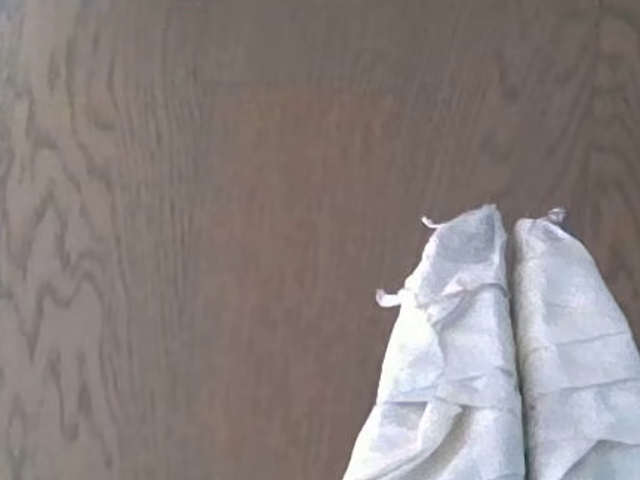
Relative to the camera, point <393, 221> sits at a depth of 63cm.
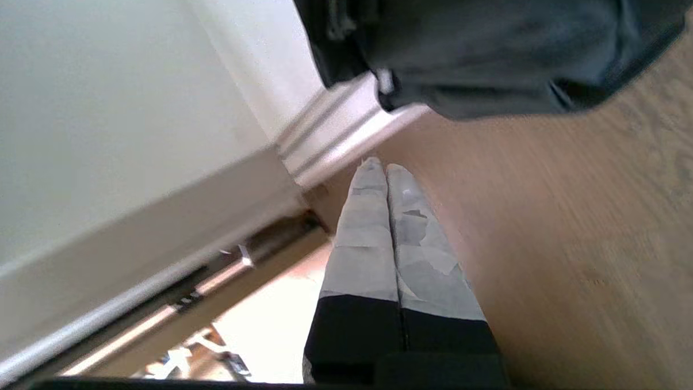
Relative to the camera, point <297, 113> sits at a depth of 51cm.
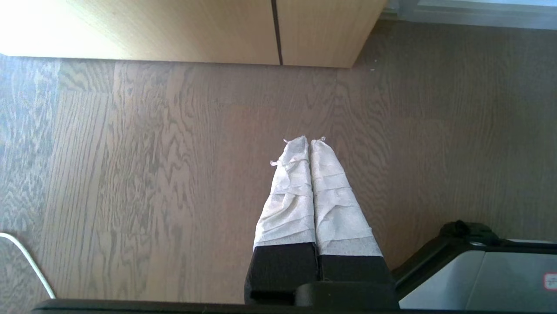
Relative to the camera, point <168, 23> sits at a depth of 47cm.
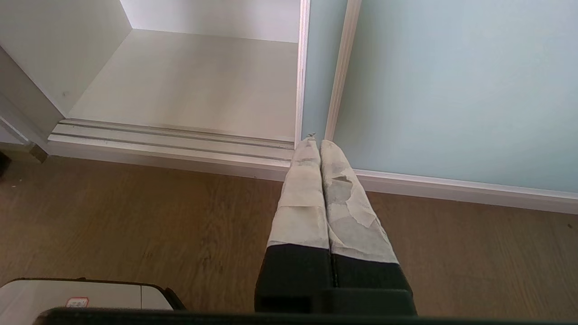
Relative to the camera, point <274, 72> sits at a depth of 98cm.
